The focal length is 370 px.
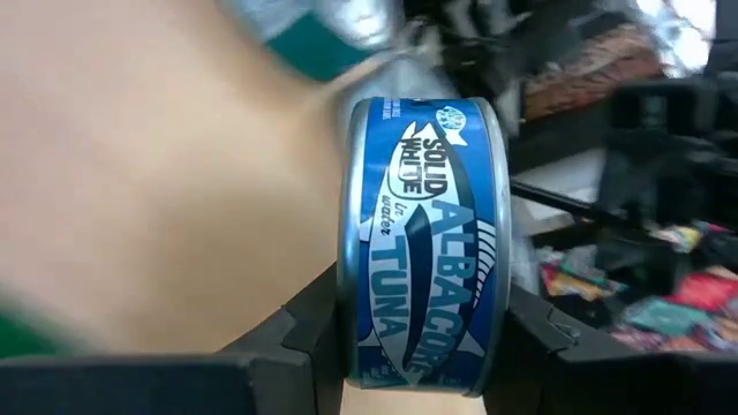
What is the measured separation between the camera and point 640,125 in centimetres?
28.6

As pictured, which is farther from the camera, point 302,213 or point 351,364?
point 302,213

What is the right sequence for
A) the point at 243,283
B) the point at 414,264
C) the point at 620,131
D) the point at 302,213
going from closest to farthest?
the point at 414,264 < the point at 243,283 < the point at 302,213 < the point at 620,131

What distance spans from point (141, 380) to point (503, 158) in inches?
2.70

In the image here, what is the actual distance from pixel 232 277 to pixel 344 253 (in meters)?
0.054

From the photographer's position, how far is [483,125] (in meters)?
0.079

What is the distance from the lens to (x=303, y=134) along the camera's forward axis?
154 millimetres

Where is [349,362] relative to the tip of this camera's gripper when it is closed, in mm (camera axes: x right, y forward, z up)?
(-15, -31, -13)

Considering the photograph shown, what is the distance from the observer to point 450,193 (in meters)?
0.072

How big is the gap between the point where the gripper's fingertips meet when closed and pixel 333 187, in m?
0.065

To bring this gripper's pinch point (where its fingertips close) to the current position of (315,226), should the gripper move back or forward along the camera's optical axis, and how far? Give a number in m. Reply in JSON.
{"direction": "forward", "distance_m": 0.036}

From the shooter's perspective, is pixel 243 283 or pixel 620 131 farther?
pixel 620 131

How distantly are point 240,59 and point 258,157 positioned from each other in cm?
3.8

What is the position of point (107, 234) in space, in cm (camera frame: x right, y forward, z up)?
(-6.2, 8.7, -0.6)

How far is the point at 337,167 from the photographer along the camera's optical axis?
16.7cm

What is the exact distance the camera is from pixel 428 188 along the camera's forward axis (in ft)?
0.236

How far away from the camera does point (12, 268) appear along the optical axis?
0.073m

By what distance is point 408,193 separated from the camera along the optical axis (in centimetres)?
7.2

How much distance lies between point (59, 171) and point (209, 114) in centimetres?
4.6

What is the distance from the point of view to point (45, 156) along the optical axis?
0.082 m

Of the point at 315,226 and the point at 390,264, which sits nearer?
the point at 390,264

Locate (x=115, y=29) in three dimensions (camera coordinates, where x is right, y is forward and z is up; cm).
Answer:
(-7.1, 10.2, 5.0)

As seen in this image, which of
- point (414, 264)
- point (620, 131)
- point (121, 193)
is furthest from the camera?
point (620, 131)

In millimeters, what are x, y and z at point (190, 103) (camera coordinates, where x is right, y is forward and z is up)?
(-56, 115, 33)

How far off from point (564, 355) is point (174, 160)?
0.105 metres

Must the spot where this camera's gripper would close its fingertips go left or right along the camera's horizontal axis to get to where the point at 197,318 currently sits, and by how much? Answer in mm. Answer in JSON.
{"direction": "left", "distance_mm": 57}
